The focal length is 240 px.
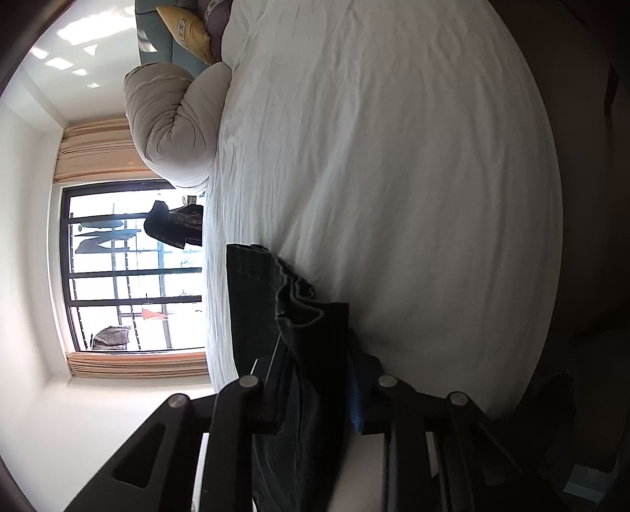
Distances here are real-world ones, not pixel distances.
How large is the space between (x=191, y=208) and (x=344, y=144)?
2.337 meters

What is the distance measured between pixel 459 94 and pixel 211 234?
2.705 ft

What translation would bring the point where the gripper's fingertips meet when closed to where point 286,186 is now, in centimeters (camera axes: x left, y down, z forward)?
(2.2, -10.2, 4.4)

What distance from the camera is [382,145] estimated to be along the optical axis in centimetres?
8.9

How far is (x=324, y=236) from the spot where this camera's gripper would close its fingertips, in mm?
57

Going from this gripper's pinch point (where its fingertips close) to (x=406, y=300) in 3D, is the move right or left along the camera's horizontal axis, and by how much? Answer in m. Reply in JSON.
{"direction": "right", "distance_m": 0.033}

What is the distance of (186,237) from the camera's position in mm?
1870

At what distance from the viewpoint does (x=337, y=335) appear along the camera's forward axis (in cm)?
10.6

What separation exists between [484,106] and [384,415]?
10.7 centimetres

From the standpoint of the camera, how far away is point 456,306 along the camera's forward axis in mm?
68

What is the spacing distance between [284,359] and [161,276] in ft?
9.560

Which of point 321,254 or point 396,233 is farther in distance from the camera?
point 321,254

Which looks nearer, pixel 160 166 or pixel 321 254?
pixel 321 254

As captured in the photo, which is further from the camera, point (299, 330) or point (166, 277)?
point (166, 277)

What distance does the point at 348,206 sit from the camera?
112 mm

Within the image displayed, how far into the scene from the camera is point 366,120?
0.095 m

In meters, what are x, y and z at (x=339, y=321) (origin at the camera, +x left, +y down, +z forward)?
(-0.011, 0.022, 0.107)

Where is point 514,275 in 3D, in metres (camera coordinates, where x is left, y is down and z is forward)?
(-0.057, 0.001, 0.052)

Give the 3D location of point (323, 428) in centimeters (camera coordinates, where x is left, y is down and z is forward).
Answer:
(-0.5, 8.5, 11.3)

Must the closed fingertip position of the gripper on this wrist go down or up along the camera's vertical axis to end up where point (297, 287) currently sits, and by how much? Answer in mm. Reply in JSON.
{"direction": "up", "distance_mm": 29}

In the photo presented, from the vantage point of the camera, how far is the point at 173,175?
0.865 m

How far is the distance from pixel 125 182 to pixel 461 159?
2957mm

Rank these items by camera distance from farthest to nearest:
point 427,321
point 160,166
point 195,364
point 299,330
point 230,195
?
point 195,364 → point 160,166 → point 230,195 → point 299,330 → point 427,321

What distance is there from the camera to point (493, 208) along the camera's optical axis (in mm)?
56

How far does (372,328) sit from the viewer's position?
0.338 ft

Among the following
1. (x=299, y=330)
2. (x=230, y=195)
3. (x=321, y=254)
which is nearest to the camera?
(x=299, y=330)

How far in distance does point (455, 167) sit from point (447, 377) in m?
0.072
